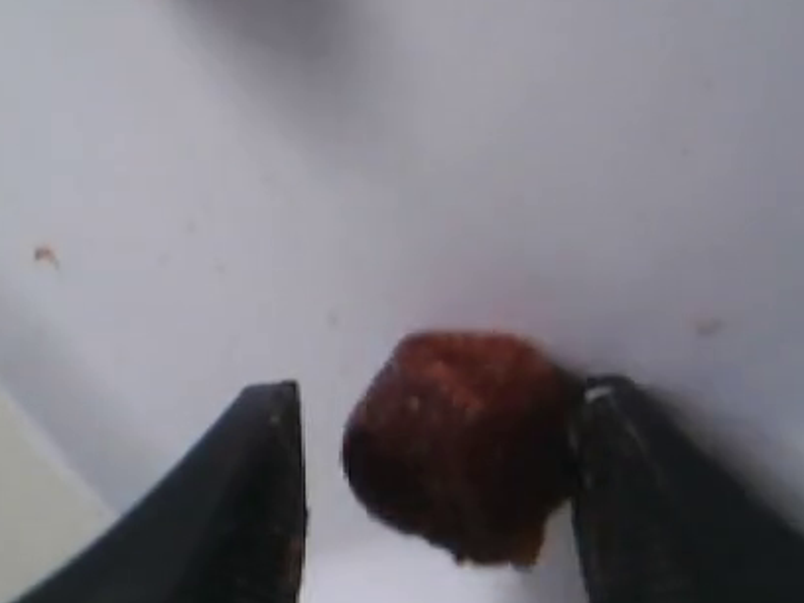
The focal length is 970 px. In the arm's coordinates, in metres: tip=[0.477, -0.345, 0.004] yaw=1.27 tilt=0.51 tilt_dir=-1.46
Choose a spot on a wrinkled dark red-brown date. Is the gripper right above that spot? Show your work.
Wrinkled dark red-brown date: pixel (460, 446)
Where the gripper would land: (439, 453)
Error right in the picture ≈ 0.003 m
Error up in the picture ≈ 0.002 m
Picture right, in the arm's axes = (cos(yaw), sin(yaw)) = (cos(1.27), sin(1.27)) = (0.296, 0.955)
Picture up, in the arm's axes = (-sin(yaw), cos(yaw)) = (-0.955, 0.296)
Move = error right × picture right + error up × picture up = 0.003 × (0.296, 0.955) + 0.002 × (-0.955, 0.296) = (-0.001, 0.003) m
Goal = tip + move = (0.477, -0.345) + (-0.001, 0.003) = (0.476, -0.342) m
Distance to move = √((-0.001)² + 0.003²) = 0.003 m
Lined up (within 0.02 m)? 0.003 < 0.02, so yes
